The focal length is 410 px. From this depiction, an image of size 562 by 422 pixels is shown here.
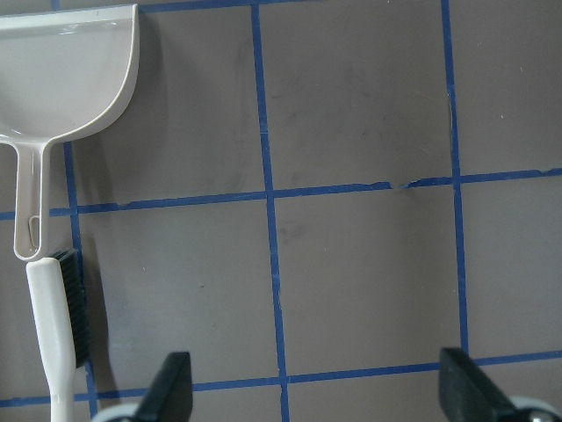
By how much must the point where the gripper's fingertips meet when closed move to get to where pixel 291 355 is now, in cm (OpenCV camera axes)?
(-0.5, 13.0, 36.3)

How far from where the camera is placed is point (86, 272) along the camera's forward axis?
510mm

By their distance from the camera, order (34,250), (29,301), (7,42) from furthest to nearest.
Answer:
(29,301), (7,42), (34,250)

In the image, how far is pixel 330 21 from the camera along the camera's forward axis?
19.72 inches

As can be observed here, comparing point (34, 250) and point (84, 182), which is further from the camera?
point (84, 182)

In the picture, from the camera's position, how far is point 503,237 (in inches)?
20.52

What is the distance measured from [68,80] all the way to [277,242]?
0.32 meters

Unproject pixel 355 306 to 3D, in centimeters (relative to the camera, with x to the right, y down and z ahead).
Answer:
(8.9, 12.6, 52.2)

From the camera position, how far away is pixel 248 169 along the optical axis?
20.02 inches

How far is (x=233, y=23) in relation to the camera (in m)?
0.50

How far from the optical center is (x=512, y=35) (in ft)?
1.67

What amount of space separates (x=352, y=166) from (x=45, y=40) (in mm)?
403

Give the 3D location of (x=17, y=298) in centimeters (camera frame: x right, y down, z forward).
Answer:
(-34.0, 11.4, 51.0)

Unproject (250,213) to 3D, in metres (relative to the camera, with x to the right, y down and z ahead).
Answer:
(-0.045, 0.006, 0.512)

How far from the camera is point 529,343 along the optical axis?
0.53m

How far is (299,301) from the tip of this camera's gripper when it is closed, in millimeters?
364

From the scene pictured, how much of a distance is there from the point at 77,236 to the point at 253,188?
228 mm

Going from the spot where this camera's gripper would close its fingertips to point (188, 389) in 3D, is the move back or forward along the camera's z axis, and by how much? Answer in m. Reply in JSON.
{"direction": "back", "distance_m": 0.019}

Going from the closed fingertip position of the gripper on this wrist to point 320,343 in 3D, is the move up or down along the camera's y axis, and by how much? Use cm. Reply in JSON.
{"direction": "down", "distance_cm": 11.4}

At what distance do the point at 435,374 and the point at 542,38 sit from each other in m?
0.45

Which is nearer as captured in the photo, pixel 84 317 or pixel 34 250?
pixel 34 250

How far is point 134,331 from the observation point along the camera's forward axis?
51.5cm

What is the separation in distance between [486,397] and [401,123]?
1.438 feet

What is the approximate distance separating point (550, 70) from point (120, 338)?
2.105 feet

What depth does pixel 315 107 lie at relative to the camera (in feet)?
1.66

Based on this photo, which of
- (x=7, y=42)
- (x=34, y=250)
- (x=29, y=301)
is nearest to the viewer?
(x=34, y=250)
